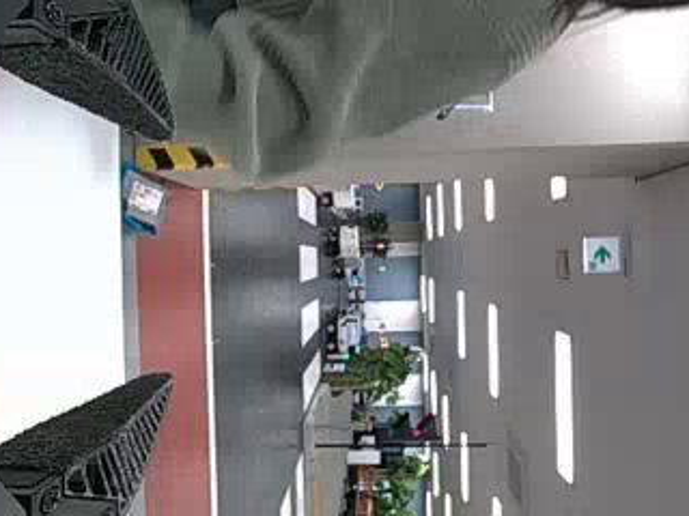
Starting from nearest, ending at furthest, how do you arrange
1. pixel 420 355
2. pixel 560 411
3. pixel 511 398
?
pixel 560 411 → pixel 511 398 → pixel 420 355

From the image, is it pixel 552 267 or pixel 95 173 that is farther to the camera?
pixel 552 267

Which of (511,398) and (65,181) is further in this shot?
(511,398)

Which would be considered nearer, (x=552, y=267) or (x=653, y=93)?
(x=653, y=93)

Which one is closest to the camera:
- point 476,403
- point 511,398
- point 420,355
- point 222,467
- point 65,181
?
point 65,181

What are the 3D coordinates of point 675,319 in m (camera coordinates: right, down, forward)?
(1.775, 0.331, 2.434)

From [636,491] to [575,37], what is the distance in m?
2.716

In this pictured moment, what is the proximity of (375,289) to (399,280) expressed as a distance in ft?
1.947

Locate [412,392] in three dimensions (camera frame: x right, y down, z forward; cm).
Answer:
(152.0, 301.0, 1038.5)

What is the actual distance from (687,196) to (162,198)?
2557mm

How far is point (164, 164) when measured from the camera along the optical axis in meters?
2.169

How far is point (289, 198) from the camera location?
241.62 inches

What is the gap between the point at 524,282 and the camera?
16.475 ft

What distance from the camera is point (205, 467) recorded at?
3.071 metres

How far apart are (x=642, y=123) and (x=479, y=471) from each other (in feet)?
21.706

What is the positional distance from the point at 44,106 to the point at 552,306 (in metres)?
4.428

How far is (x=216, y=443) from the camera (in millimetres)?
3264

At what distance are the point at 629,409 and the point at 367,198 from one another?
8.789 meters

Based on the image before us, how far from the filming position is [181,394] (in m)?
2.750

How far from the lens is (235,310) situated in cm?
377.4

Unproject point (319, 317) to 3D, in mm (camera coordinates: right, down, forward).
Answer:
(-446, 1084, 8566)

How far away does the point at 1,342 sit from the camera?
363mm

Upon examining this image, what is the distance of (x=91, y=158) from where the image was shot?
482 mm
